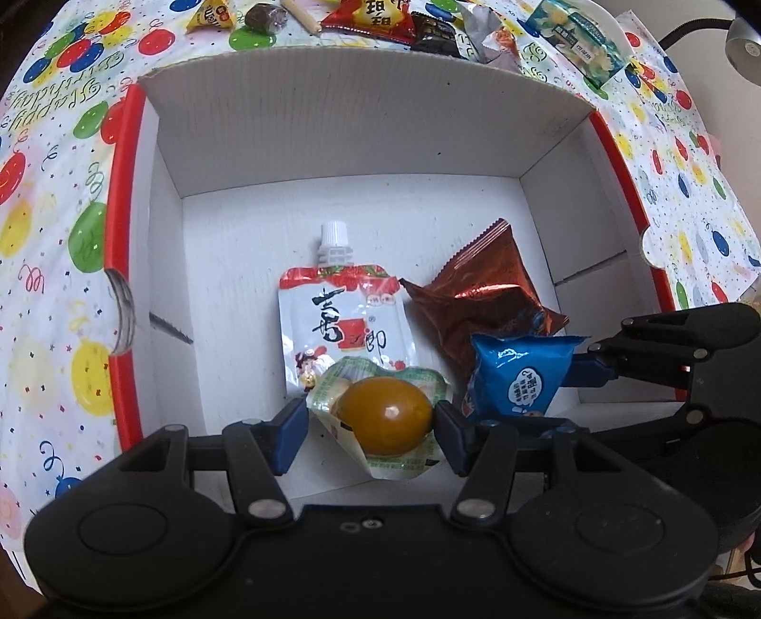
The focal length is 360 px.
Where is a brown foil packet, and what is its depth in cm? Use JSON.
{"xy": [479, 300], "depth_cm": 19.3}
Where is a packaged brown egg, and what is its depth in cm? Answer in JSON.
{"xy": [386, 421], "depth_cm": 13.4}
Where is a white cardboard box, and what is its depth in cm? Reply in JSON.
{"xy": [333, 139], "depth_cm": 19.1}
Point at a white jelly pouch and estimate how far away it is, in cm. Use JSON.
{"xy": [339, 314], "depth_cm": 18.5}
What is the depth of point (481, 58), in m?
0.297
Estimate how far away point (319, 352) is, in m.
0.173
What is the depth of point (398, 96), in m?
0.166
